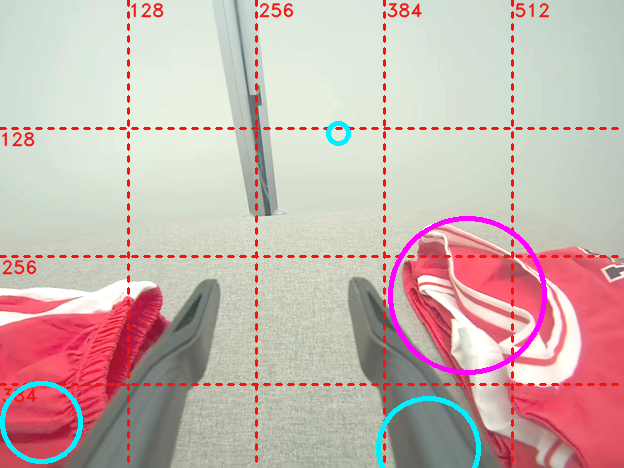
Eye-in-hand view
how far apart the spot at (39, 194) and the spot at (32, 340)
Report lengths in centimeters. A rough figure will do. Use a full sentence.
Measured point to point, the spot at (39, 194) and the spot at (32, 340) are 72 cm apart.
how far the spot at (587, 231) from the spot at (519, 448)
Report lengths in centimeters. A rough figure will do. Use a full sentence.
The estimated distance from the spot at (519, 448) to the spot at (587, 231) is 83 cm.
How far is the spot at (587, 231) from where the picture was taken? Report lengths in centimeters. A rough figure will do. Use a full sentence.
The depth of the spot at (587, 231) is 79 cm.
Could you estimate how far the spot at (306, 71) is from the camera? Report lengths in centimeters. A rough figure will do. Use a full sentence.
The range from the camera to the spot at (306, 71) is 63 cm.
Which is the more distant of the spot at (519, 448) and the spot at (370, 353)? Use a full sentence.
In terms of distance to the camera, between the spot at (519, 448) and the spot at (370, 353) the larger belongs to the spot at (519, 448).
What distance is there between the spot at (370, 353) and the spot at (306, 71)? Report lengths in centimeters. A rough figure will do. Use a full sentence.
The segment joining the spot at (370, 353) and the spot at (306, 71) has a length of 64 cm.
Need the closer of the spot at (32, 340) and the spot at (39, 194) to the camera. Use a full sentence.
The spot at (32, 340) and the spot at (39, 194) differ in depth, and the closer of them is the spot at (32, 340).
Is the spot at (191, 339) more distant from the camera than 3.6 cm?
yes
